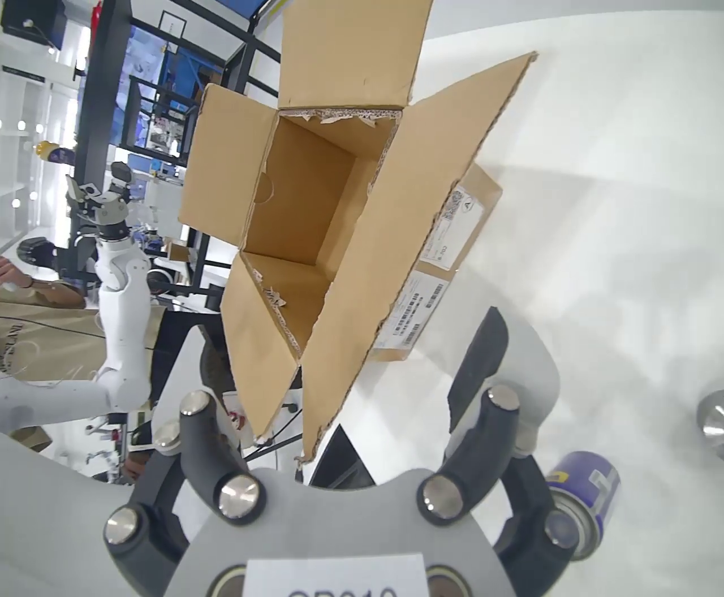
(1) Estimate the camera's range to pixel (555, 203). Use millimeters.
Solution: 248 millimeters.
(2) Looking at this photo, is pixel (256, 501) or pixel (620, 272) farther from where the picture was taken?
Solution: Pixel (620, 272).
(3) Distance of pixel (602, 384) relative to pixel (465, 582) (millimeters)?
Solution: 236 millimeters.
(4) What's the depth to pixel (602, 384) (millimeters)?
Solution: 208 millimeters.
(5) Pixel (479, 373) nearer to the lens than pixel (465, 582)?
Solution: Nope.
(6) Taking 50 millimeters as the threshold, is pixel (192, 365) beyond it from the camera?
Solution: Yep.
